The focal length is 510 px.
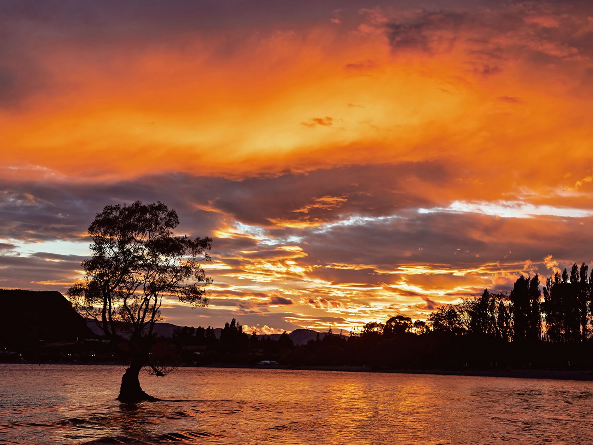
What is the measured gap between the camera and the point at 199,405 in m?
71.2

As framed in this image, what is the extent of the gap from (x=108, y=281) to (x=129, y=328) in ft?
19.7

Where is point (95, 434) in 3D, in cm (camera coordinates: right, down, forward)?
(-1558, 1648, 3964)

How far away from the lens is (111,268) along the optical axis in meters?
59.2

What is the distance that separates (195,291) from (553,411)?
49.9 meters

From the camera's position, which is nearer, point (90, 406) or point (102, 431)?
point (102, 431)

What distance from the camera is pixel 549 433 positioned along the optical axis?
154 ft

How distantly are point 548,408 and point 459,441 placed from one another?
3858cm

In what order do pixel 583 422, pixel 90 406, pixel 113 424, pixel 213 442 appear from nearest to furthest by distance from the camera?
1. pixel 213 442
2. pixel 113 424
3. pixel 583 422
4. pixel 90 406

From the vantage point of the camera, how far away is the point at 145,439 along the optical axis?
37.7m

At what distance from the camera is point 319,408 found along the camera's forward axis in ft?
244

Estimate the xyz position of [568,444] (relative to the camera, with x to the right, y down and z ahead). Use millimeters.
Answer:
(21385, 17478, 39905)

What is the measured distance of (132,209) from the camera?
60518 mm

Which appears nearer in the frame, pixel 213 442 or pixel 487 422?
pixel 213 442

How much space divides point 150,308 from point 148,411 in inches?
455

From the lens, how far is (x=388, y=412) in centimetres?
6884

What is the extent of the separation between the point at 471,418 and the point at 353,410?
1694 cm

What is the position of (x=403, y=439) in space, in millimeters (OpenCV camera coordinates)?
(8932, 18169, 42526)

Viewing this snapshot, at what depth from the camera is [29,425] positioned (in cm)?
4617

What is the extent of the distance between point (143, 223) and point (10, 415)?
25.0m

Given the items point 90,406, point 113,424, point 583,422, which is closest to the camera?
point 113,424

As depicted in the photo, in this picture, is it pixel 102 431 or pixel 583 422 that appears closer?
pixel 102 431

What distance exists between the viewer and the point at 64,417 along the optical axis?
2084 inches
